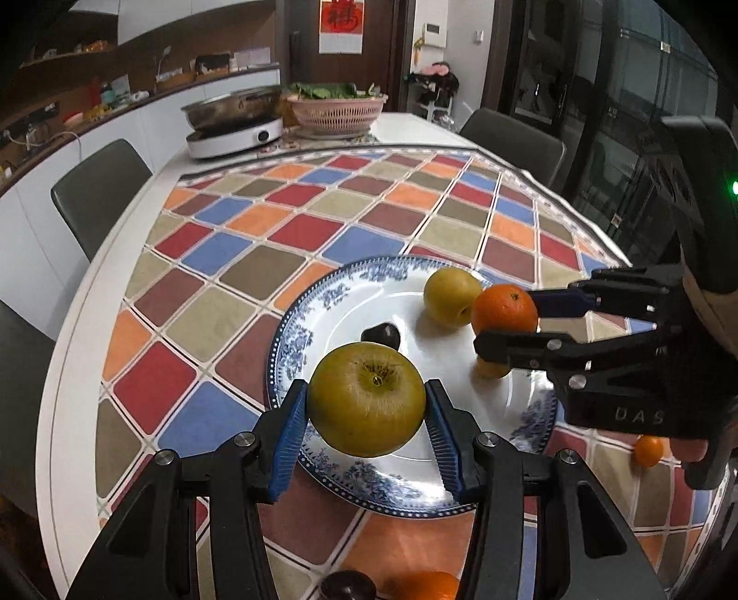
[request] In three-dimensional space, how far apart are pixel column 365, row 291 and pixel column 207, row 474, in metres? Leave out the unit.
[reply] 0.195
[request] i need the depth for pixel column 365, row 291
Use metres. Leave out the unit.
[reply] 0.241
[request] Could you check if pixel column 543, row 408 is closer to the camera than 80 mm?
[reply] no
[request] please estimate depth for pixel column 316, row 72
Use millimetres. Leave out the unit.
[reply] 1521
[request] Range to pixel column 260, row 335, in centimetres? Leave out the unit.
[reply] 21.7
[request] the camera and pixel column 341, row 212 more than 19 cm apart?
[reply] yes
